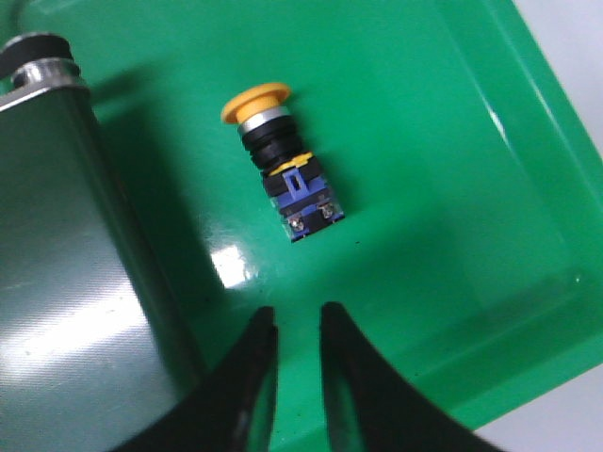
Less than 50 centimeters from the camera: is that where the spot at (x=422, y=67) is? yes
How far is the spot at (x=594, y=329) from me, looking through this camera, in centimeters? Roughly 22.7 centimeters.
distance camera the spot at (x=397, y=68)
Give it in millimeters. It's roughly 264 millimeters from the lens.
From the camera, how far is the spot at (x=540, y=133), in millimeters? Somewhere near 241 millimeters.
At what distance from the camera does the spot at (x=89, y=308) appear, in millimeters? The camera is 186 millimeters from the spot at (x=89, y=308).
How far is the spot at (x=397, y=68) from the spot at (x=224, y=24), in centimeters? approx 10.1 centimeters
